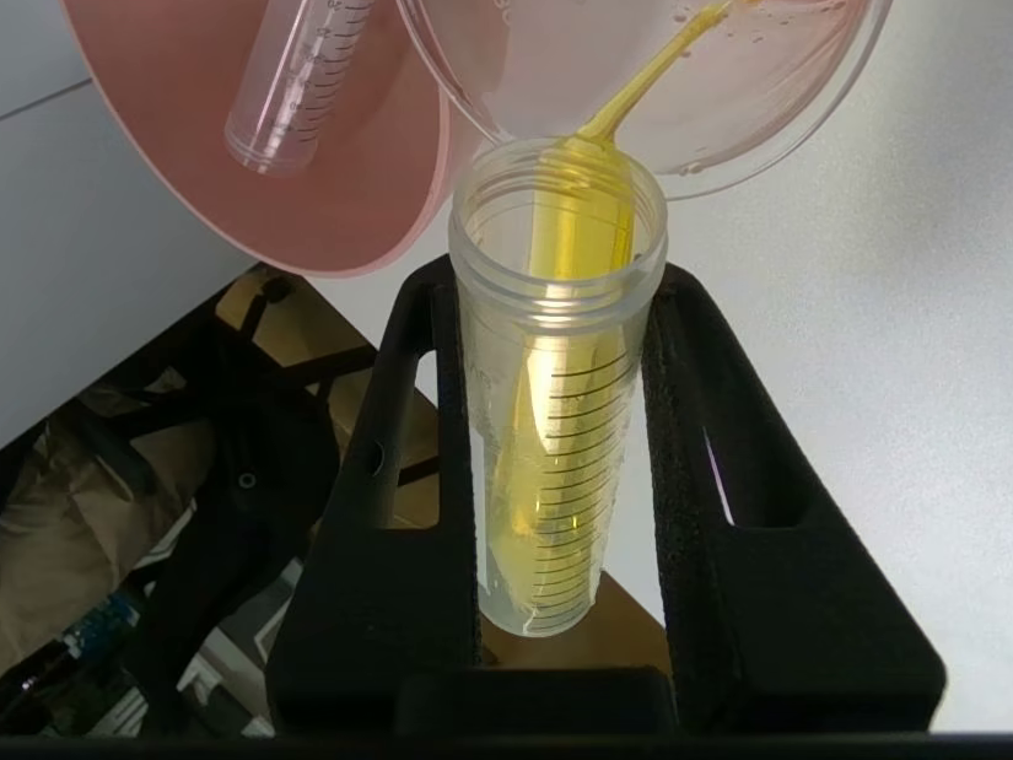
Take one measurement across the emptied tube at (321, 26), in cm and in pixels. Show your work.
Physical span ≈ 3.0 cm
Endpoints: (267, 8), (359, 39)
Span in the image = √((359 - 267)² + (39 - 8)²) = 97 px
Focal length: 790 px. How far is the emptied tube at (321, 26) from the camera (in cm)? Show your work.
Distance = focal length · physical span / span in the image = 790 · 3.0 / 97 = 24.4 cm
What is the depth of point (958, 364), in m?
0.233
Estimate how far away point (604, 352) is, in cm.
11.3
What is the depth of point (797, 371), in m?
0.268
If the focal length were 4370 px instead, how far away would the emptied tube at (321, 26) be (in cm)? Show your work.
Distance = focal length · physical span / span in the image = 4370 · 3.0 / 97 = 135.2 cm
